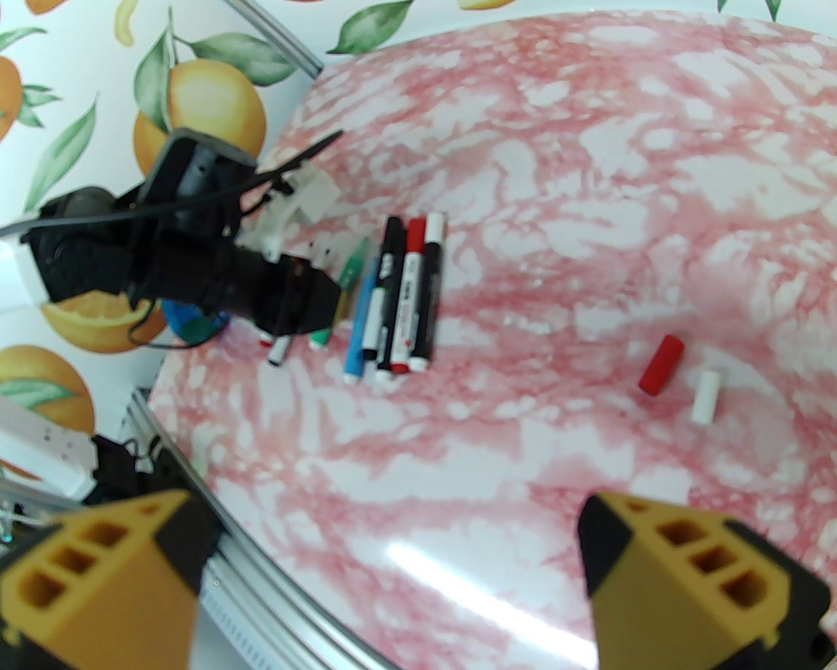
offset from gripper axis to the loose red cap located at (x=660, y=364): right 161 millimeters and down 46 millimeters
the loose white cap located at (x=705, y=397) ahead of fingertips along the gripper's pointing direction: 100 millimeters
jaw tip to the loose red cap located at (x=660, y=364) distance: 213 millimeters
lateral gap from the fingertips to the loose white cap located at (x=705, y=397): right 183 millimeters
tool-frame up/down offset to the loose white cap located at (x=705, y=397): down 51 millimeters
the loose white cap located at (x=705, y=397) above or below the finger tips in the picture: above
